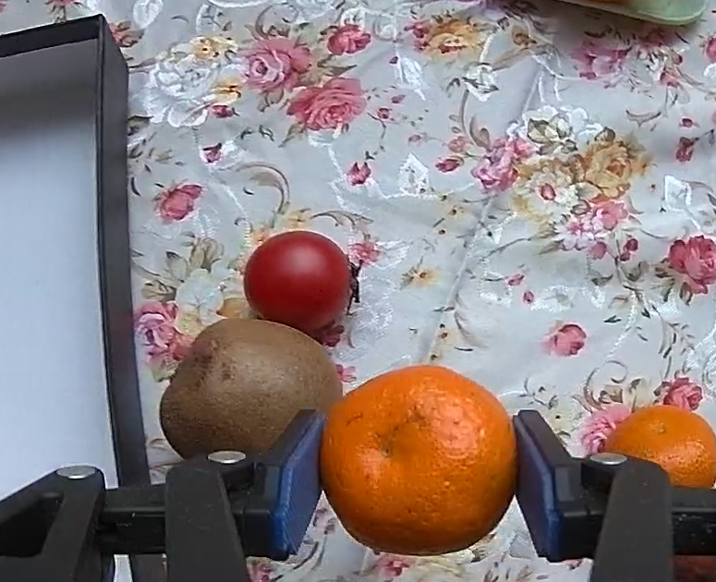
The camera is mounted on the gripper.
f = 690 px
The camera sees point (x=67, y=416) at a depth of 0.229 metres.
The camera sees point (x=113, y=478) at a depth of 0.225 metres.
The camera sees point (x=428, y=577) at a depth of 0.221 metres.
The camera sees point (x=667, y=29) at a depth of 0.278 metres.
The camera sees point (x=589, y=374) at a depth of 0.238 metres.
The camera sees point (x=423, y=261) at a depth of 0.248 metres.
Point (x=144, y=256) has a depth from the camera of 0.247 metres.
